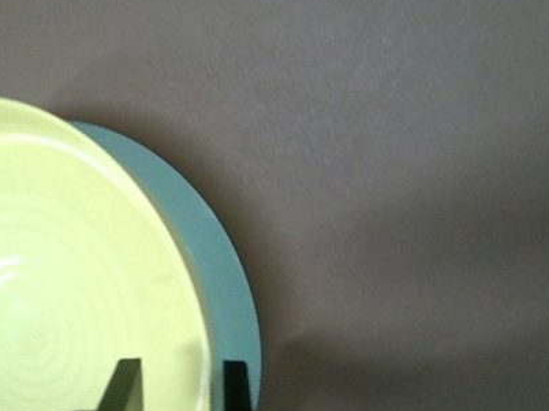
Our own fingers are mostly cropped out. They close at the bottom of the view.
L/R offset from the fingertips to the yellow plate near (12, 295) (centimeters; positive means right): -8
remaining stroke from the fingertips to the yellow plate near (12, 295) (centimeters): 8
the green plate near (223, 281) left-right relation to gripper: right
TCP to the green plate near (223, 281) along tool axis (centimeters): 3
